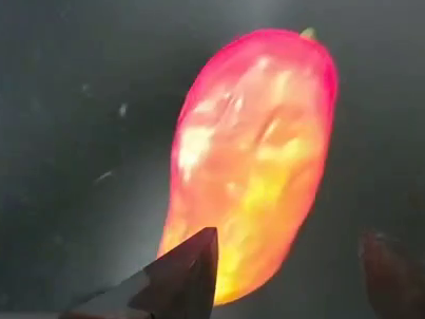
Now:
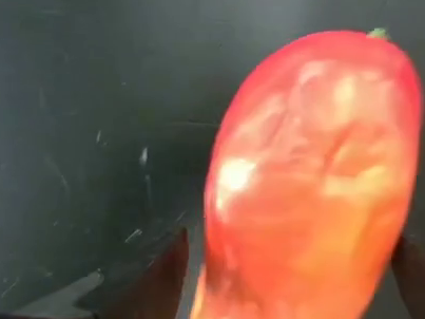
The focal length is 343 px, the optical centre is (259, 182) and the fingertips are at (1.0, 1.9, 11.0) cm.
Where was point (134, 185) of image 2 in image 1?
[112, 132]
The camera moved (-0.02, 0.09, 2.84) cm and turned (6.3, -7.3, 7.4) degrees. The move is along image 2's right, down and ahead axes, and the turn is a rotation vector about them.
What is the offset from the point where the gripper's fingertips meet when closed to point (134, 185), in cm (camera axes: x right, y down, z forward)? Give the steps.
Same point in image 1: (112, 132)
Lens distortion: small
Without the rotation = (112, 132) rotated by (-6.3, 7.3, -7.4) degrees = (160, 187)
Shift in x = 160 - 134 = 26 px
Pixels from centre = 160 - 259 = -99 px
Depth = (focal length * move right - pixels from centre * move ahead) / shift = (343 * (-0.02) - (-99) * 2.84) / 26 = (-6.86 - (-281.16)) / 26 = 274.3 / 26 = 10.6 cm
Right of the camera = (x - centre x) * depth / focal length = (134 - 259) * 10.6 / 343 = -3.9 cm
Down from the camera = (y - centre y) * depth / focal length = (185 - 182) * 10.6 / 343 = 0.1 cm
Offset = (right, down, depth) - fingertips = (-3.9, 0.1, 10.6) - (1.0, 1.9, 11.0) = (-4.9, -1.8, -0.4) cm
Between the fingers? no
